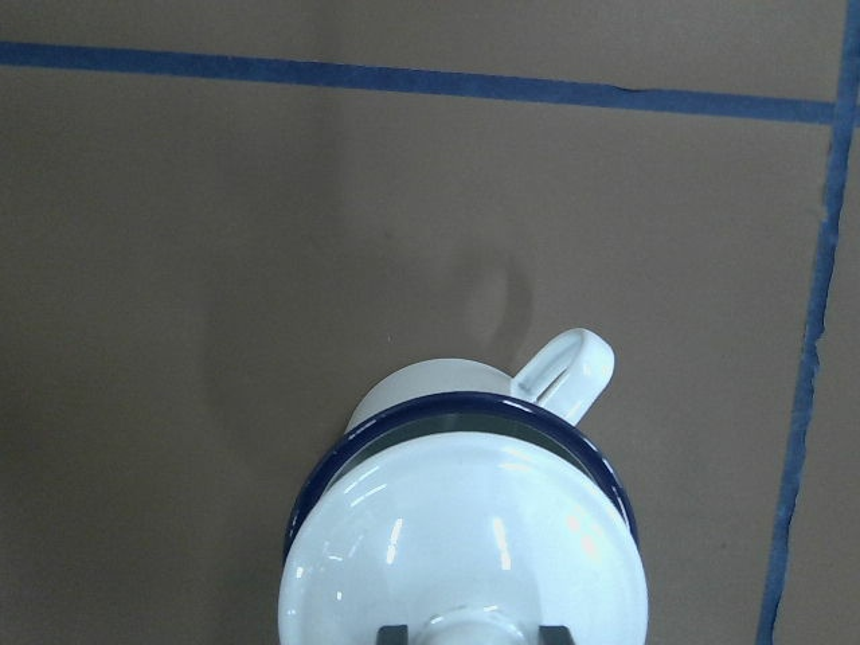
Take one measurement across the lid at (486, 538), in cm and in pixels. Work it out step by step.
True size ≈ 9.0 cm
Endpoints: (294, 538), (632, 538)
Apparent size = 632 − 294 = 338 px
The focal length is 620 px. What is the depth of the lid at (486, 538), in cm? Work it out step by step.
Distance from the camera = focal length × true size ÷ apparent size = 620 × 9.0 ÷ 338 = 16.5 cm
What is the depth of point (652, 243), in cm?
27.8
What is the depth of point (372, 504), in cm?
15.9
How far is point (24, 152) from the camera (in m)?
0.267
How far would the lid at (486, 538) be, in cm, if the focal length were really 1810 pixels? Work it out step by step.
Distance from the camera = focal length × true size ÷ apparent size = 1810 × 9.0 ÷ 338 = 48.2 cm
